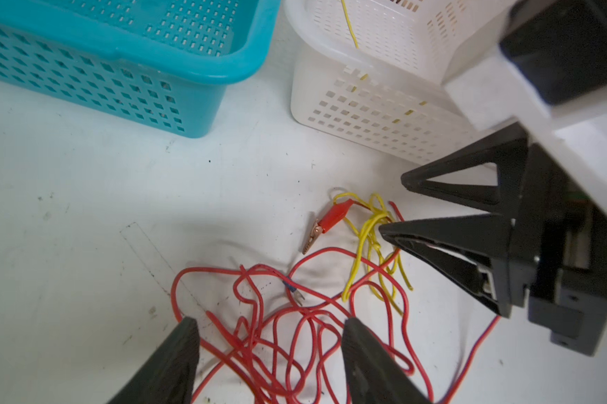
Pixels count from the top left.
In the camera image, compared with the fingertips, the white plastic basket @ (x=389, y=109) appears higher.
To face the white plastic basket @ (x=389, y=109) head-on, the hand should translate 9.6 cm to the right and 6.4 cm up.
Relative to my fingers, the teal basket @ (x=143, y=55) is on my left.
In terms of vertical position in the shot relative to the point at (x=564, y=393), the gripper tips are further up.
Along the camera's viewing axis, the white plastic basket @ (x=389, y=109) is 18.5 cm out.
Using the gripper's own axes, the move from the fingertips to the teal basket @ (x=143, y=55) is 5.4 cm to the left, 9.4 cm up and 5.5 cm forward.
